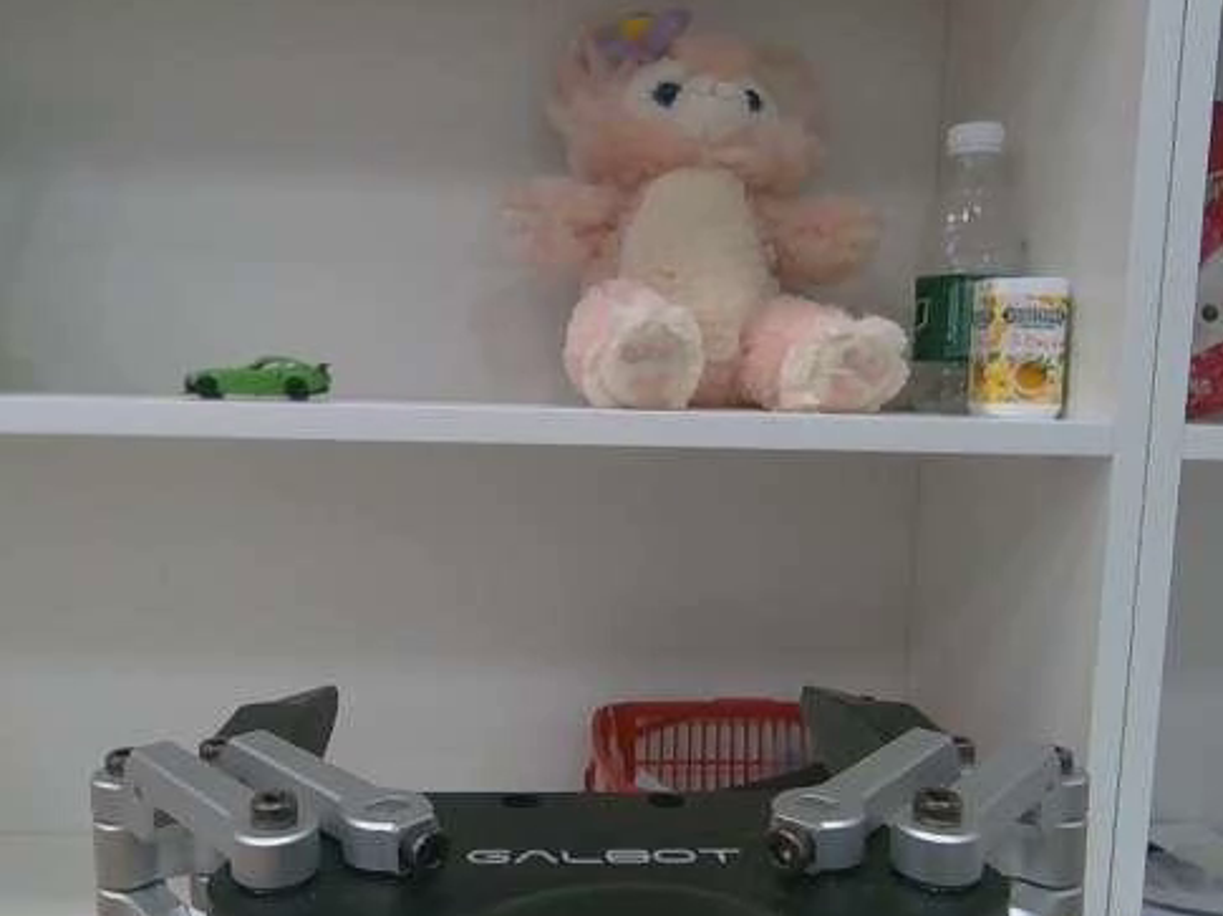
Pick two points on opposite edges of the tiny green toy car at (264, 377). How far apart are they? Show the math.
Physical size ~ 7.8 cm
Endpoints: (190, 375), (329, 379)
Size in pixels = sqrt((329 - 190)**2 + (379 - 375)**2) = 139 px
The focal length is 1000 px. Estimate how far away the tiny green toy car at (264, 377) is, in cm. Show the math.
Depth = focal length * physical size / size in pixels = 1000 * 7.8 / 139 = 56.1 cm
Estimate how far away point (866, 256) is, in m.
0.639
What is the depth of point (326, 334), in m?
0.740
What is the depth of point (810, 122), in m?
0.679
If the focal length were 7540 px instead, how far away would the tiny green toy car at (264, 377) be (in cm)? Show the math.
Depth = focal length * physical size / size in pixels = 7540 * 7.8 / 139 = 423.1 cm
